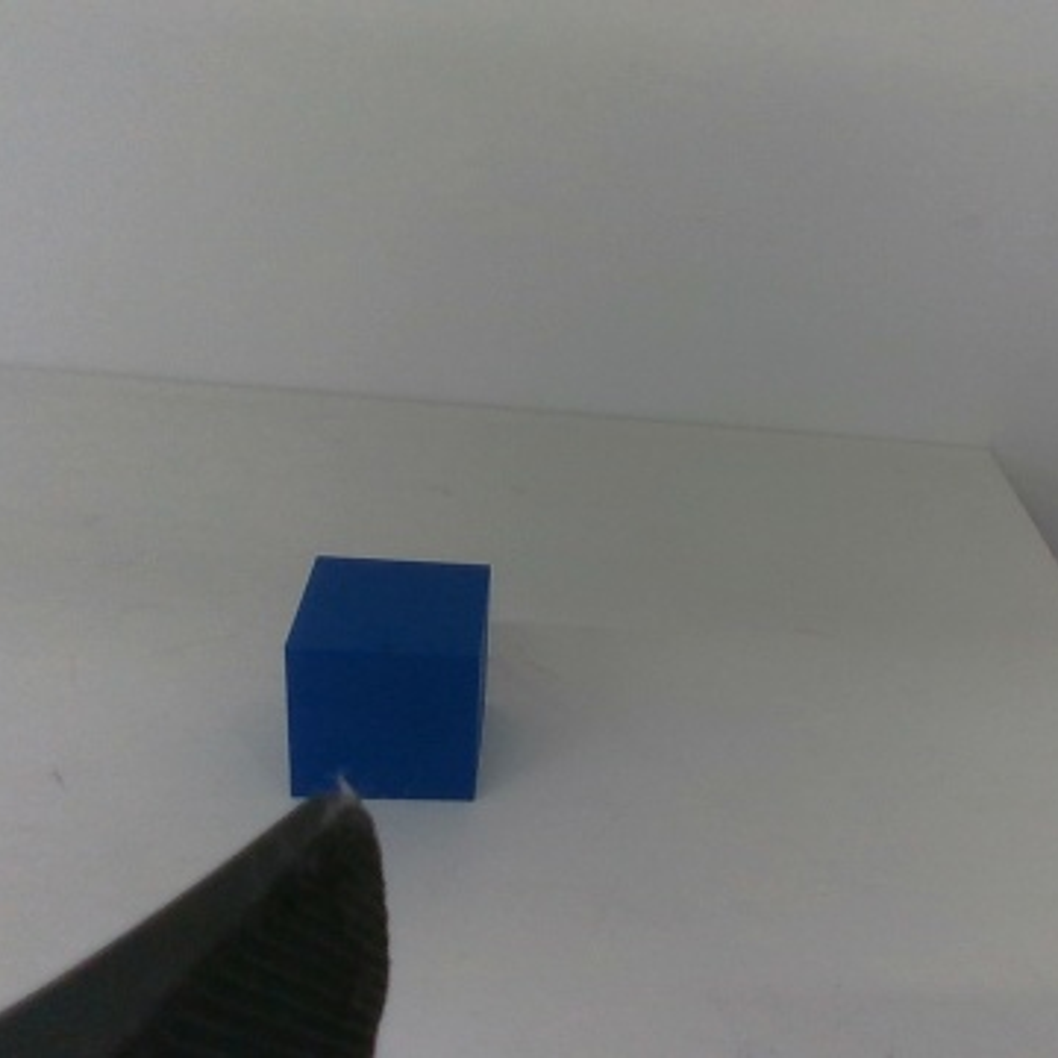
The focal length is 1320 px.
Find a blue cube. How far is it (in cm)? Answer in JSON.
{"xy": [395, 677], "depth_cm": 36.3}
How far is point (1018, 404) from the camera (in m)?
0.66
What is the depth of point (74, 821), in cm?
35.7
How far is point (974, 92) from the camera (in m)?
0.59
